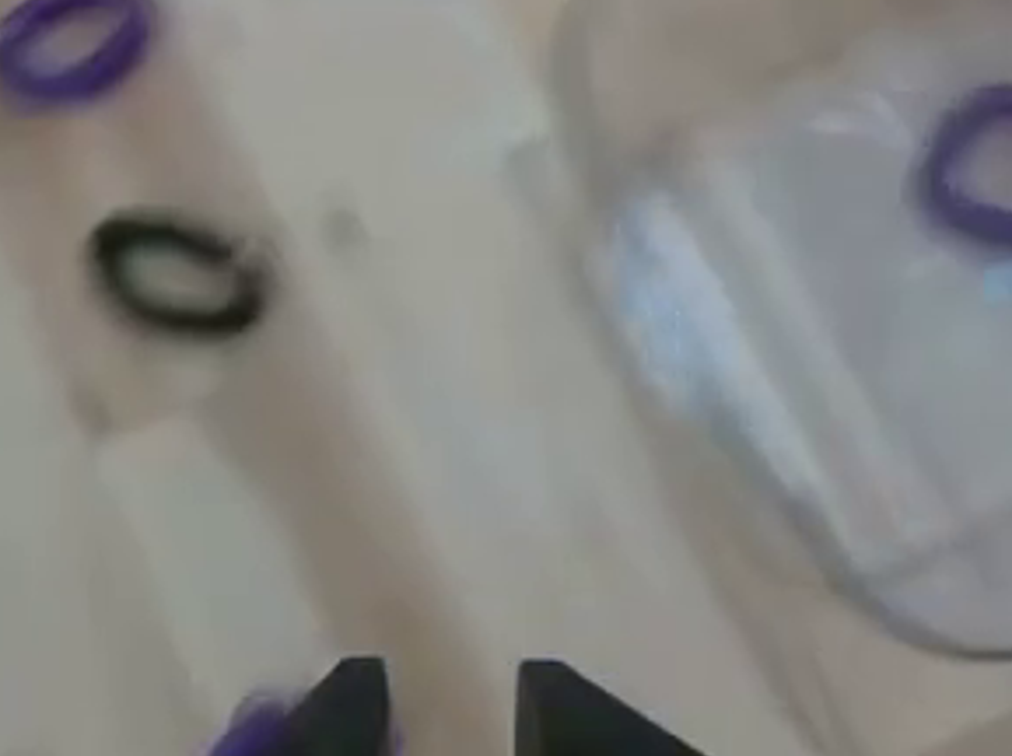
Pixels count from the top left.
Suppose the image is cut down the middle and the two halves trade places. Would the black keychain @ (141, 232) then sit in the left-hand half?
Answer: No
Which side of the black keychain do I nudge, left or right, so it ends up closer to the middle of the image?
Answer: Left
